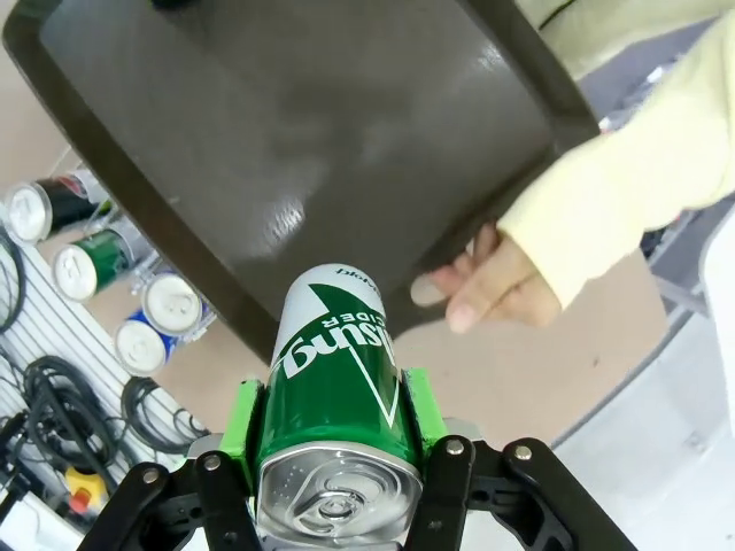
Is it more than 2 inches from the camera to the green can at (333, 402)?
[A] No
[B] Yes
B
need distance the green can at (333, 402) to the spot at (358, 482)
[A] 0.9 inches
[B] 1.3 inches
A
does the spot at (358, 482) exceed 3 inches in distance from the camera
[A] No
[B] Yes
B
Given the spot at (611, 105) and the spot at (384, 184), return the one closer to the camera.
[A] the spot at (611, 105)
[B] the spot at (384, 184)
B
I'd like the distance from the camera to the spot at (314, 450).
[A] 3.7 inches
[B] 7.2 inches
A
Which one is less deep in the scene, the spot at (484, 79) or the spot at (291, 416)?
[A] the spot at (291, 416)
[B] the spot at (484, 79)
A
